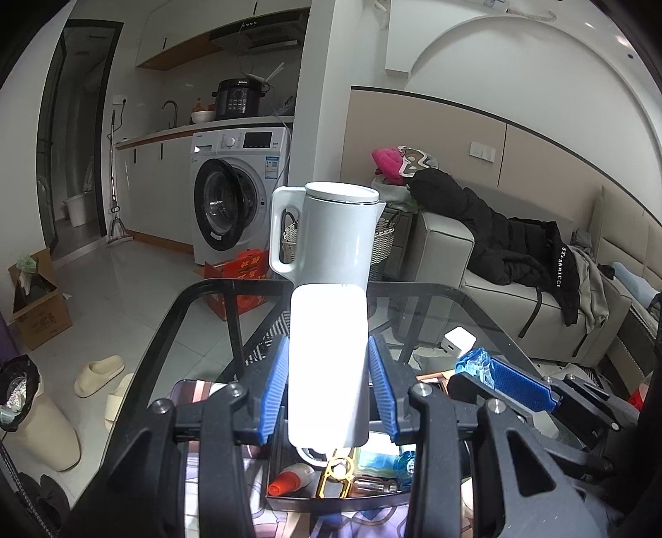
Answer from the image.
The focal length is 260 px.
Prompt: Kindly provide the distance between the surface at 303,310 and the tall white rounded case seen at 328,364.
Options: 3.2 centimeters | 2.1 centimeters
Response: 3.2 centimeters

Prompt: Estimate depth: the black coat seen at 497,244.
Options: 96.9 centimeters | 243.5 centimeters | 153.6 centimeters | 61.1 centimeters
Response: 96.9 centimeters

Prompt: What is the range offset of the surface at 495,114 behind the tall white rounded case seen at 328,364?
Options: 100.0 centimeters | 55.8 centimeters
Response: 100.0 centimeters

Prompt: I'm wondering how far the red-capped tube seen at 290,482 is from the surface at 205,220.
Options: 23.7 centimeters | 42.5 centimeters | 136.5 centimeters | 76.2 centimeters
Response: 136.5 centimeters

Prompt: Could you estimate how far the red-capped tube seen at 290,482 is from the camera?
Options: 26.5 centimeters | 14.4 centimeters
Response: 14.4 centimeters

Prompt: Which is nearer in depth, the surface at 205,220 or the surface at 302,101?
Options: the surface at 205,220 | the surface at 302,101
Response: the surface at 302,101

